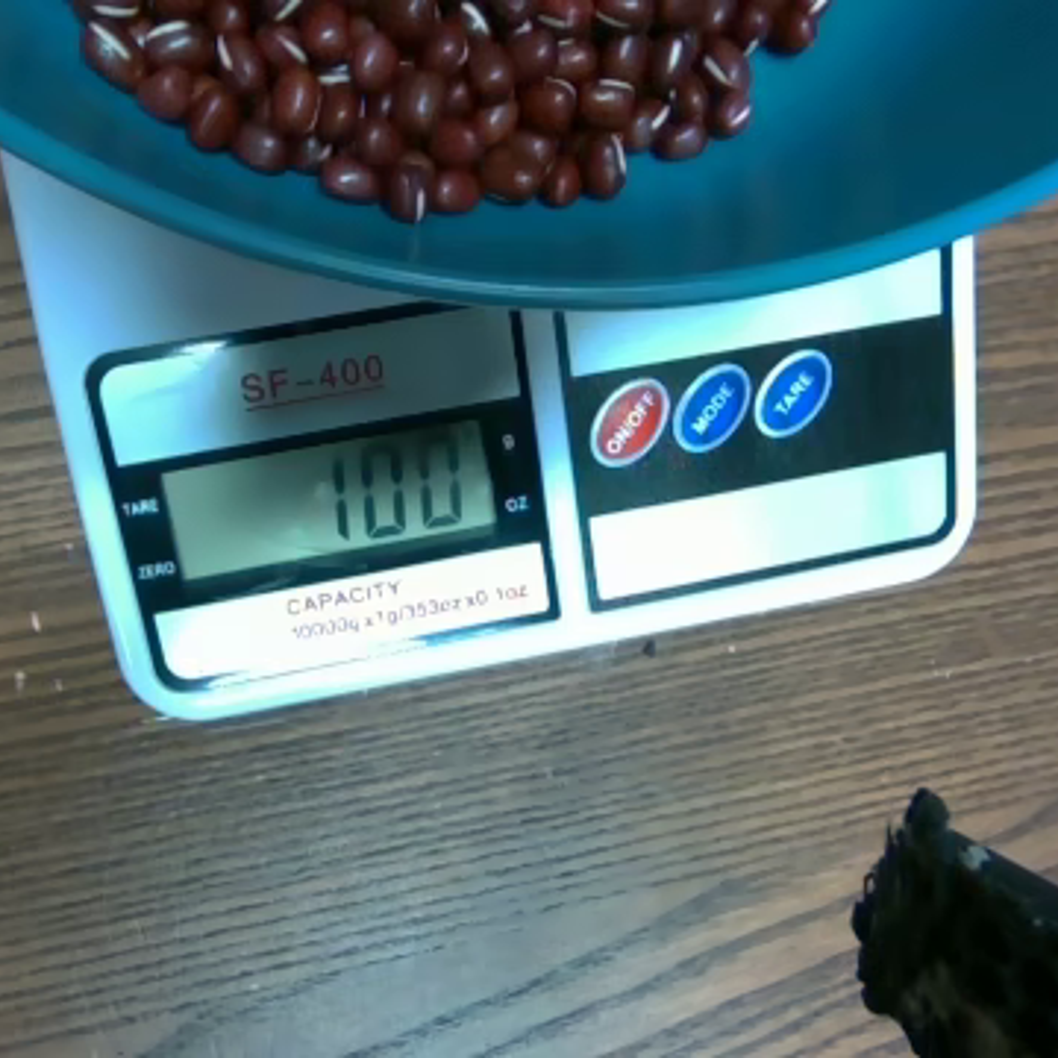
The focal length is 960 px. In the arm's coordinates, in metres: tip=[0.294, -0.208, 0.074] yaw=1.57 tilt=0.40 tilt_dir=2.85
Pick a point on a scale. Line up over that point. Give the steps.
Scale: pixel (527, 512)
Going straight down, the gripper lands at: (387, 696)
Gap right in the image ≈ 0.023 m
Gap up in the image ≈ 0.032 m
Image right, in the arm's axes = (cos(yaw), sin(yaw)) = (cos(1.57), sin(1.57)) = (0.001, 1.000)
Image up, in the arm's axes = (-sin(yaw), cos(yaw)) = (-1.000, 0.001)
Move = gap right · image right + gap up · image up = 0.023 · (0.001, 1.000) + 0.032 · (-1.000, 0.001) = (-0.032, 0.023) m
Goal = tip + move = (0.294, -0.208) + (-0.032, 0.023) = (0.262, -0.185) m
Distance to move = √((-0.032)² + 0.023²) = 0.039 m
Lined up to begin with (within 0.02 m)? 0.039 ≥ 0.02, so no
